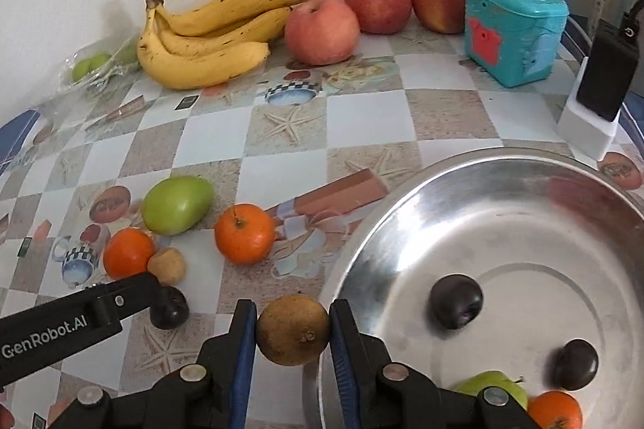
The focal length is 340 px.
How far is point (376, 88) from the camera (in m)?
0.27
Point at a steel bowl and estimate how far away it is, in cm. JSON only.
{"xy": [564, 255], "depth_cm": 15.6}
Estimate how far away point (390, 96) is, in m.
0.26
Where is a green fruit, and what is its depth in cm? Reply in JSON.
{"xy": [178, 200], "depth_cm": 21.7}
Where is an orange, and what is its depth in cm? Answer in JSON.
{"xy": [129, 250], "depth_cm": 20.6}
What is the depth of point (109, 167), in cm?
30.8
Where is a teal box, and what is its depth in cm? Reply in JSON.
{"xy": [515, 21], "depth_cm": 18.0}
